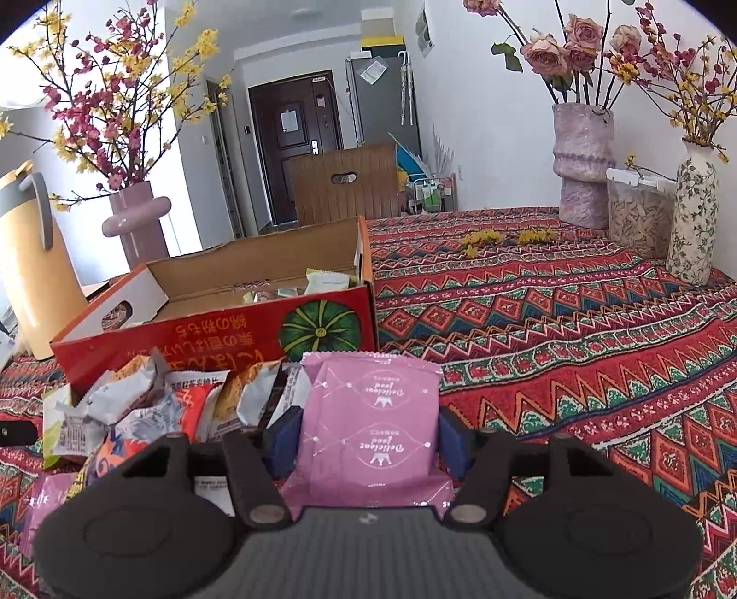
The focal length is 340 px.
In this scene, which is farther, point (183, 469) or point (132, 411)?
point (132, 411)

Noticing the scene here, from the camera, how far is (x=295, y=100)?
3784mm

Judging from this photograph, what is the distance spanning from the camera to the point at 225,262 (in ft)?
1.39

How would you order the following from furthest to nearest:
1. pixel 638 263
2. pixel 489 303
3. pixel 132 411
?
pixel 638 263
pixel 489 303
pixel 132 411

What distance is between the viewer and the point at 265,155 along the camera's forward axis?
13.672 feet

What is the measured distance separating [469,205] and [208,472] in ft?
6.06

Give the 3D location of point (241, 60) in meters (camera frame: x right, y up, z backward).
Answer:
(-1.679, 3.567, -3.185)

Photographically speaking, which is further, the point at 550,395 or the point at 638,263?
the point at 638,263

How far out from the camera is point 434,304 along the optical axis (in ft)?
1.08

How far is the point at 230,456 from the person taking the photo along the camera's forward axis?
7.6 cm

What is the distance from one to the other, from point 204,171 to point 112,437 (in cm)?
327.2

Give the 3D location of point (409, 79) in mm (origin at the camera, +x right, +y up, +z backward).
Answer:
(347, 2196, -2366)

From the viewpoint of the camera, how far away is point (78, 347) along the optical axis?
22.5 cm

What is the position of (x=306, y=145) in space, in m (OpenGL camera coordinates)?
(-0.868, 2.580, -4.182)

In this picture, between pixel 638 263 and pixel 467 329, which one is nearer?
pixel 467 329

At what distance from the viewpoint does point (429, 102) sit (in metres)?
2.03

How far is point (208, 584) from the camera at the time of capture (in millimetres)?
36

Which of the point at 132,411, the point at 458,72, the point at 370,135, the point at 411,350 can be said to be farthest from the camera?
the point at 370,135

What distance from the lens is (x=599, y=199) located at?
1.611 ft

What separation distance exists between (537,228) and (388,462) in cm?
55.3

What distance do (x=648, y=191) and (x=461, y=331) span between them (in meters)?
0.37

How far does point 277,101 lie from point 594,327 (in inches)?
192.68

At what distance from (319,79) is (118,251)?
3329 millimetres
